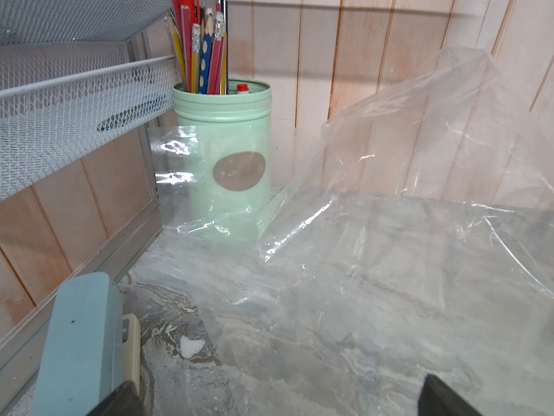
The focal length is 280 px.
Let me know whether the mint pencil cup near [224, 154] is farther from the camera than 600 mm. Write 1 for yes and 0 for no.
0

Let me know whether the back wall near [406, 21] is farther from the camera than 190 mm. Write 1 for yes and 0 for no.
1

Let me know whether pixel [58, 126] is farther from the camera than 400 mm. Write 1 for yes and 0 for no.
0

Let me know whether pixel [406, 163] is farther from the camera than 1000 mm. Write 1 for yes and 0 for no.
0

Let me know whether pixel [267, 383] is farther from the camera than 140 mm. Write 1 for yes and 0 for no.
1

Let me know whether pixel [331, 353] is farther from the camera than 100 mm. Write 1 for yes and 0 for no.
1

